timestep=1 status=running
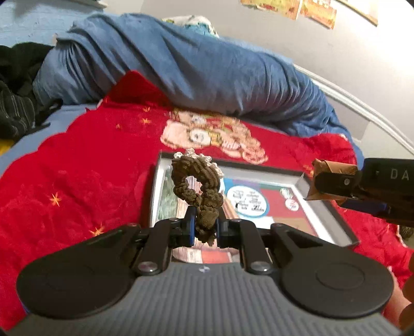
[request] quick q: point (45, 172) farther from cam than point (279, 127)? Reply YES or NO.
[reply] NO
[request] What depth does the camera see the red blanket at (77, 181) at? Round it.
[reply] 23 cm
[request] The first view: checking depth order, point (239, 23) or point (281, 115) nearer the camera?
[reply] Point (281, 115)
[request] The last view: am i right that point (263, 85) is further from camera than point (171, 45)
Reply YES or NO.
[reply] YES
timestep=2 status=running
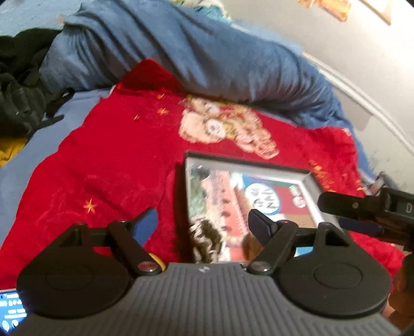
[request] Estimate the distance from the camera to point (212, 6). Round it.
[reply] 70 cm
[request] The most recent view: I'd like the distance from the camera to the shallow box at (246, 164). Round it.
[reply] 39 cm
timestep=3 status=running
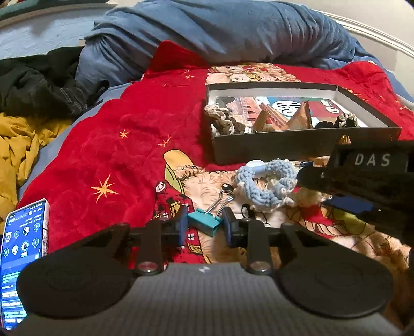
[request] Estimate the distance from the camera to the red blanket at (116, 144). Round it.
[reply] 25 cm
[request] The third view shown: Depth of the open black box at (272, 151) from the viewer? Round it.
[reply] 21 cm
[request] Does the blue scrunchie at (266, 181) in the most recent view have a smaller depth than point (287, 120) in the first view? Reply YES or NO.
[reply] YES
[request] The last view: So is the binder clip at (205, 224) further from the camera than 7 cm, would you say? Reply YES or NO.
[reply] YES
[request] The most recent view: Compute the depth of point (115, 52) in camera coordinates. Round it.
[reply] 52 cm
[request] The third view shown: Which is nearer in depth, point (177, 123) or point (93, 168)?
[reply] Point (93, 168)
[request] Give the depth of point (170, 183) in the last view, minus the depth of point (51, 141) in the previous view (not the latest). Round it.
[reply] -10 cm
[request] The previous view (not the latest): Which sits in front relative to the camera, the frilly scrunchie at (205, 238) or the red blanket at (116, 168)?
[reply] The frilly scrunchie
